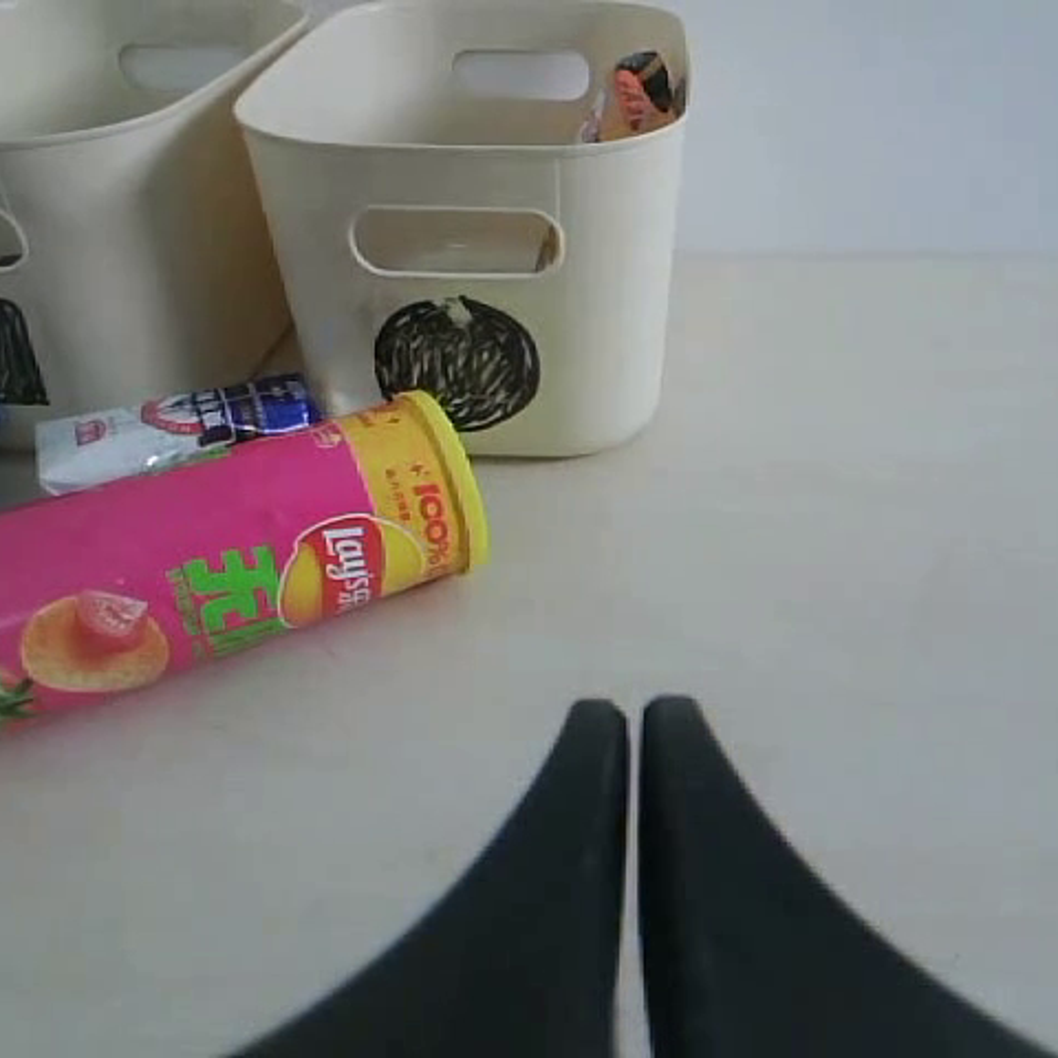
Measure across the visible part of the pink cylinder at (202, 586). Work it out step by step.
Actual size ≈ 6.4 cm
Opposite edges: (165, 472), (224, 654)
Size in the image = √((224 - 165)² + (654 - 472)²) = 191 px
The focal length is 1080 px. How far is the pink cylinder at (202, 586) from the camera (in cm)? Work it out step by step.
Depth = focal length · actual size / size in the image = 1080 · 6.4 / 191 = 36.2 cm
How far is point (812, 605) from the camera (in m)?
0.409
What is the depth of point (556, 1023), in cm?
6.1
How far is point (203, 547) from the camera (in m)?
0.349
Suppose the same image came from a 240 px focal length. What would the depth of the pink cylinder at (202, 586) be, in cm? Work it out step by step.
Depth = focal length · actual size / size in the image = 240 · 6.4 / 191 = 8.0 cm
